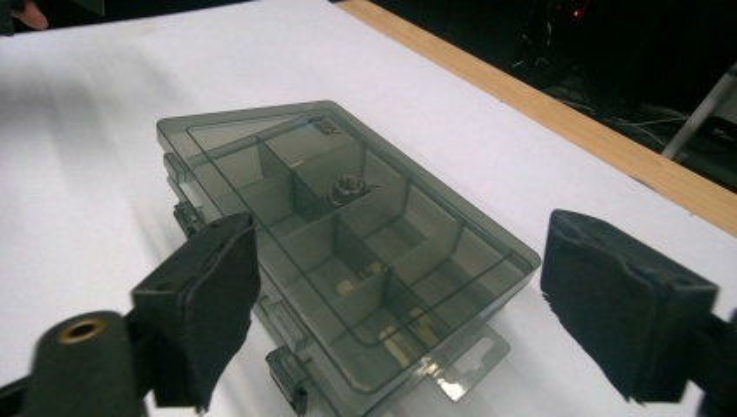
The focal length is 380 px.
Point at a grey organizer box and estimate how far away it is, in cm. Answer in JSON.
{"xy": [391, 268], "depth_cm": 20.0}
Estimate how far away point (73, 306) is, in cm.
21.5
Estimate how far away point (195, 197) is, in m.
0.22
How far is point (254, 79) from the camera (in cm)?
40.9
